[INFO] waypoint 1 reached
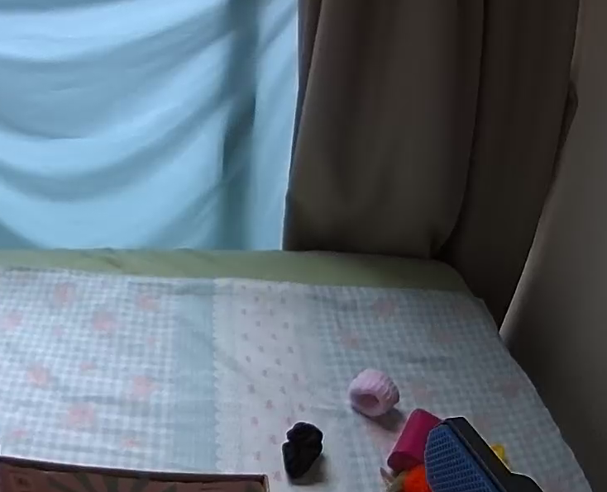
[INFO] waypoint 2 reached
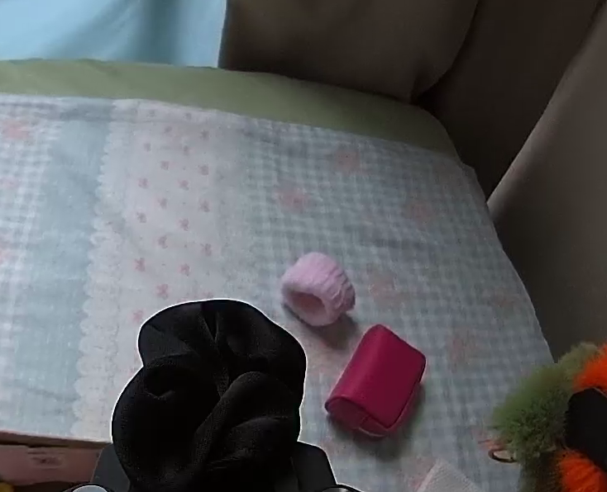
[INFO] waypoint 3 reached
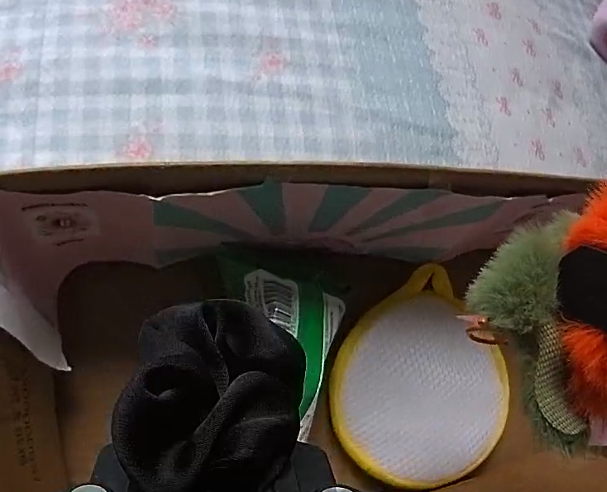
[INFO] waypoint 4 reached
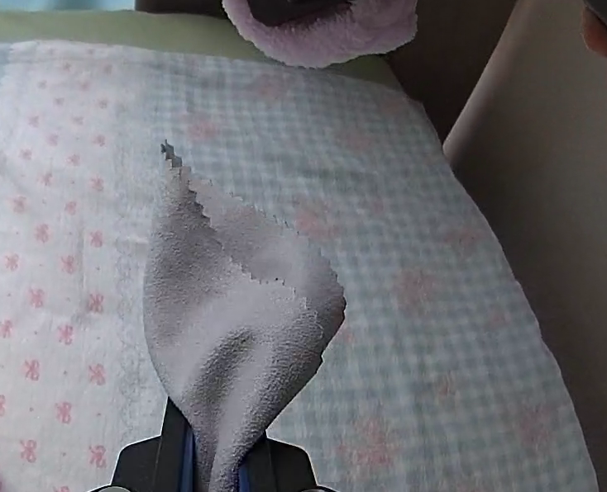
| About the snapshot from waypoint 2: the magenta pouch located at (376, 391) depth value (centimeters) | 47.0 |
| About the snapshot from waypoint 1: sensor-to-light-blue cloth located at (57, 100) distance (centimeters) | 101.1 |
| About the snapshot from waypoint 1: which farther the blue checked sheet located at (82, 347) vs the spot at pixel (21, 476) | blue checked sheet located at (82, 347) |
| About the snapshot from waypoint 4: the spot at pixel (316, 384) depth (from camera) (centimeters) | 37.9 |
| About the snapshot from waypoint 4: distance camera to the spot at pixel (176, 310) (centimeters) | 11.8 |
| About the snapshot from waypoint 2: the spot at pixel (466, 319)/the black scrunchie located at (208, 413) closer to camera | black scrunchie located at (208, 413) |
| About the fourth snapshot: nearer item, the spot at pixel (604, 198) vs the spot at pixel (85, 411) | spot at pixel (85, 411) |
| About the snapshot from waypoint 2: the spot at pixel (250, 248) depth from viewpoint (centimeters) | 59.1 |
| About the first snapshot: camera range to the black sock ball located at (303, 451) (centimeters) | 65.2 |
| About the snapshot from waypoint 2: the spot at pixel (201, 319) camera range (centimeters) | 11.1 |
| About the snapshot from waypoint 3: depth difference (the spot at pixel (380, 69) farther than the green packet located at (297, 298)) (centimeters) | 14.0 |
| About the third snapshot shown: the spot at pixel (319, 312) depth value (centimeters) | 27.2 |
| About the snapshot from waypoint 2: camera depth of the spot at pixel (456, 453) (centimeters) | 49.1 |
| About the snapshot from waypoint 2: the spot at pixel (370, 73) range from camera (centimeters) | 75.2 |
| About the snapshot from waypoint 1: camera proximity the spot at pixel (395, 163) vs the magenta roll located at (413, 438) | magenta roll located at (413, 438) |
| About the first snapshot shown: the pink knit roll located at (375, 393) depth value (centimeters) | 75.9 |
